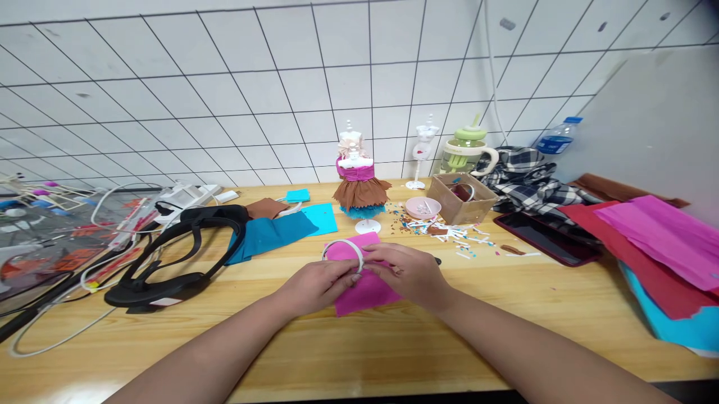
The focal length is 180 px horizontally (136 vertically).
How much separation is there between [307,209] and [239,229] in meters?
0.169

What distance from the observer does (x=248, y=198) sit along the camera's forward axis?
22.00 inches

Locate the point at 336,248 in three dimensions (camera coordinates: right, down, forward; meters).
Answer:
(-0.064, 0.127, 0.381)

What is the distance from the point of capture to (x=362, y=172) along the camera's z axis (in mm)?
278

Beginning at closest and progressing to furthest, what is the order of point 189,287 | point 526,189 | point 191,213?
point 189,287 → point 526,189 → point 191,213

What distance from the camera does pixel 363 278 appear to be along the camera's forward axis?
1.062ft

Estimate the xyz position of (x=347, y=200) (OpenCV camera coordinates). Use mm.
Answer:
(-33, -9, 307)

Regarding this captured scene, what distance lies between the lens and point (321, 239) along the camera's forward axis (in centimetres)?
41.5

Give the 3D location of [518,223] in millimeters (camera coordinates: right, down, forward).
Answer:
(388, 64, 445)

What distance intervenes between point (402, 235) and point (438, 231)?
83 mm

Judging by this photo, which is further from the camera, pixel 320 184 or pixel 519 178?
pixel 320 184

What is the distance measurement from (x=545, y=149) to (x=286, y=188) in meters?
0.802

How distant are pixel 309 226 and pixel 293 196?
17.3 cm

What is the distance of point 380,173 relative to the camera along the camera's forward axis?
140.5 centimetres

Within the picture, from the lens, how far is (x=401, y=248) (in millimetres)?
241

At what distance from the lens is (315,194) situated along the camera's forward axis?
0.575 meters

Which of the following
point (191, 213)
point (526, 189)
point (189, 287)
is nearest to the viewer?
point (189, 287)

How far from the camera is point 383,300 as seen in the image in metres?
0.292

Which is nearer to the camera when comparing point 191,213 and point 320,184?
point 191,213

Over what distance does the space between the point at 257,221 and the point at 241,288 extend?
192 millimetres

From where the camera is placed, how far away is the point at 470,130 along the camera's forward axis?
43.6cm

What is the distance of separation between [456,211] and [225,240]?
55.6 cm

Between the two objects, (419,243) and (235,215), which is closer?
(419,243)
